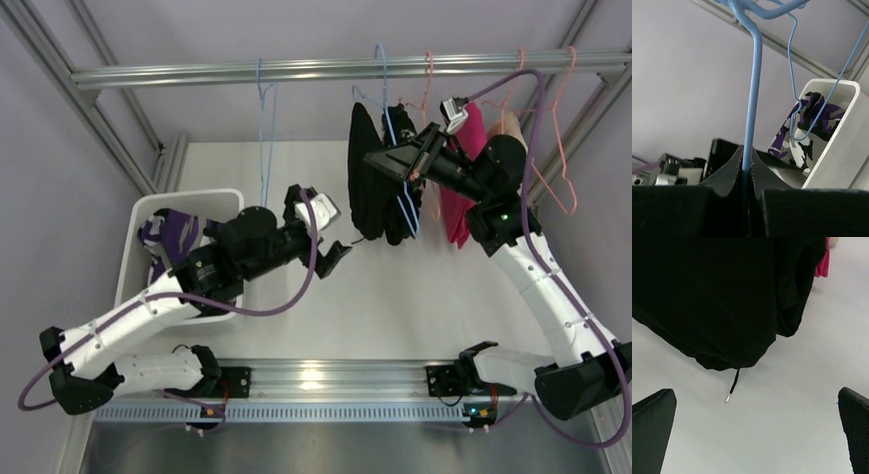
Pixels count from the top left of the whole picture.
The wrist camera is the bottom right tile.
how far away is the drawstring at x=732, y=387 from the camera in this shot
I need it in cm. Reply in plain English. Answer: Measured from the camera, the drawstring at x=732, y=387 is 51.2 cm away.
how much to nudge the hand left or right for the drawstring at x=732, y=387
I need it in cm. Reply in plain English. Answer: Relative to the jaws, the side-to-side position of the drawstring at x=732, y=387 is 3.9 cm to the left.
